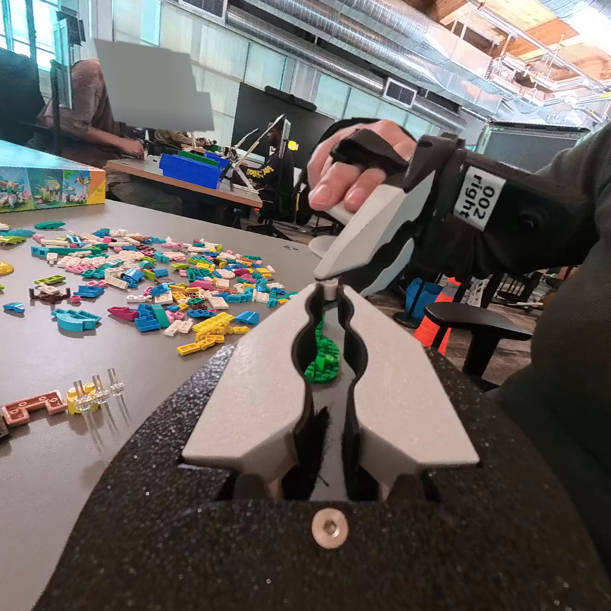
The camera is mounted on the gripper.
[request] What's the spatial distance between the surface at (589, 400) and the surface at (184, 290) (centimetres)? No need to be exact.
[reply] Looks like 38 cm.
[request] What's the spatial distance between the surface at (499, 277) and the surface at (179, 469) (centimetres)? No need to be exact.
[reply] Looks like 269 cm.
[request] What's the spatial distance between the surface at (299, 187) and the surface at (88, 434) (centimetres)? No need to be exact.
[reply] Looks like 358 cm.
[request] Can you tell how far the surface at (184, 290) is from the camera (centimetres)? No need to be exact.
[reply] It's 36 cm away.
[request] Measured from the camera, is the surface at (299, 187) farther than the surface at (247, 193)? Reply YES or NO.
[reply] YES.
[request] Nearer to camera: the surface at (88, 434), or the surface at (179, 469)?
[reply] The surface at (179, 469) is closer to the camera.
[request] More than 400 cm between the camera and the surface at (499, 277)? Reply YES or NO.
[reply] NO.
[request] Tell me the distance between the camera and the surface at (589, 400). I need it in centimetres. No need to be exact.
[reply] Around 20 cm.
